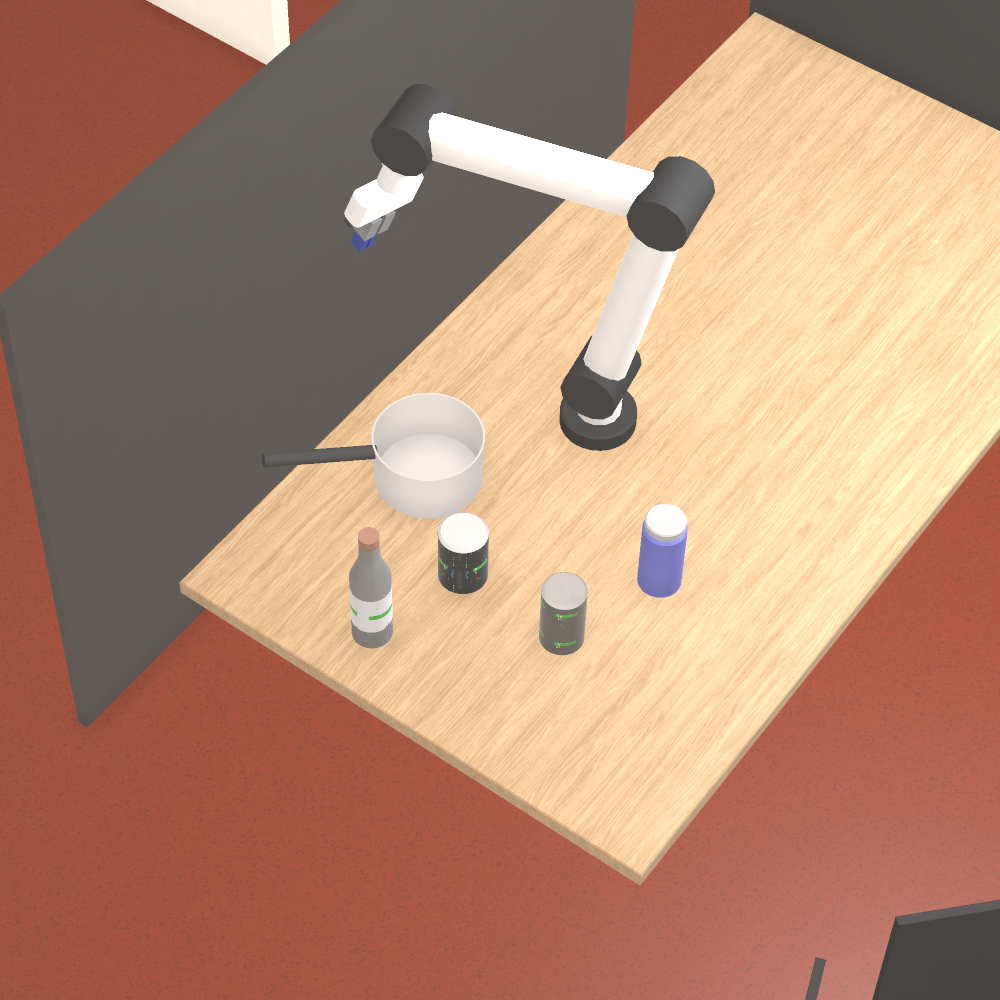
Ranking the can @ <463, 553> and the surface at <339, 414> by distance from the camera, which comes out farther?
I think the surface at <339, 414>.
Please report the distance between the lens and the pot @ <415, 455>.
About 4.00 m.
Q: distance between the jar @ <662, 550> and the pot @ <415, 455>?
Around 0.46 m, point to point.
